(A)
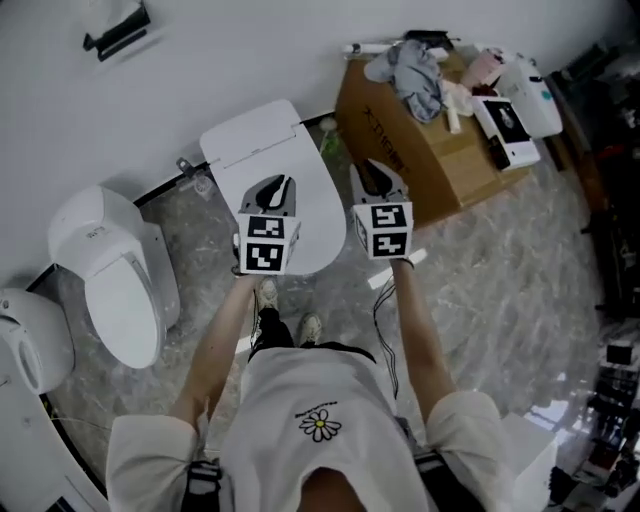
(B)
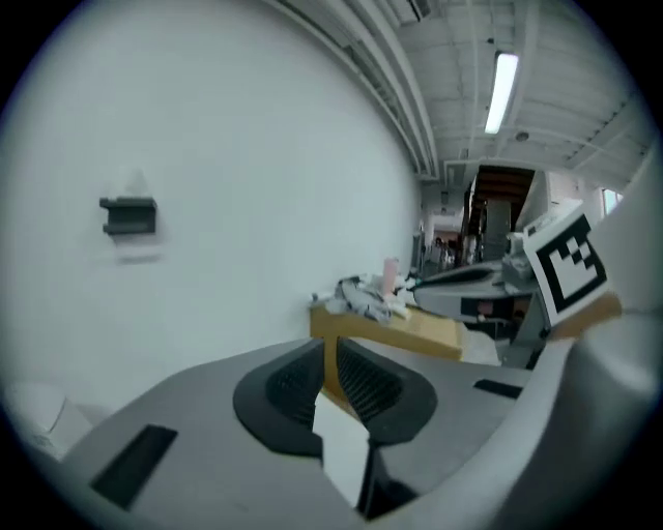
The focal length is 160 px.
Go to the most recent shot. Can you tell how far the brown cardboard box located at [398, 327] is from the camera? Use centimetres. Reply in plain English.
The brown cardboard box located at [398, 327] sits about 63.3 cm away.
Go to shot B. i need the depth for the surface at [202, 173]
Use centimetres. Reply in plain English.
Around 43.1 cm.
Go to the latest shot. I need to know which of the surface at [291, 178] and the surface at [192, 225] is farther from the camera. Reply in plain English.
It's the surface at [291, 178].
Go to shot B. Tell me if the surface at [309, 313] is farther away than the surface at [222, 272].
yes
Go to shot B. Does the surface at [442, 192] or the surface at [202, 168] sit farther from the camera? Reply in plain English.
The surface at [442, 192], by depth.
